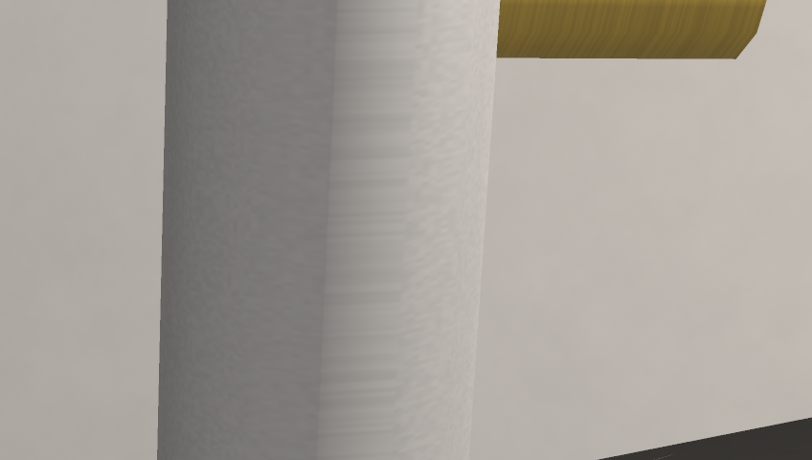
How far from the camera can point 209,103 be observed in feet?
1.471

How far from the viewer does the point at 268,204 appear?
0.447 meters

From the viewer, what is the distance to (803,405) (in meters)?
2.520

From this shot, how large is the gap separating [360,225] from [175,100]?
42 mm

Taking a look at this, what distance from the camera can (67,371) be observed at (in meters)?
2.677

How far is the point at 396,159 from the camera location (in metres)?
0.446

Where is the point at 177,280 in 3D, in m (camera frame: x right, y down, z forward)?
(-0.043, 0.009, 0.467)

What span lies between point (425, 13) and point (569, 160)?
2105mm

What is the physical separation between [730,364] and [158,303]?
602 mm

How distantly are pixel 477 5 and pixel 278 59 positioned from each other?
3.8cm

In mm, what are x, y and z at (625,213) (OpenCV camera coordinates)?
(222, -17, 2533)

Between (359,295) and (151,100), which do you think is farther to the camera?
(151,100)

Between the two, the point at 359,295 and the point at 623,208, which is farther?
the point at 623,208

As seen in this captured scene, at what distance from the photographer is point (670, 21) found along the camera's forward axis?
0.626 metres

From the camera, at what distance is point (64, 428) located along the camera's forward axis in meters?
2.686

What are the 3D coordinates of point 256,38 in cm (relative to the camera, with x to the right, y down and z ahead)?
(-2.6, -3.3, 43.8)

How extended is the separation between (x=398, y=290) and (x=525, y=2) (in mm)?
177

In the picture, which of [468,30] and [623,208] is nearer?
[468,30]

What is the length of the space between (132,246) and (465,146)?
2209mm

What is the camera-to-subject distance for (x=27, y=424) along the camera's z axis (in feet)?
8.838

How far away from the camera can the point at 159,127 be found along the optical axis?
2.622 m
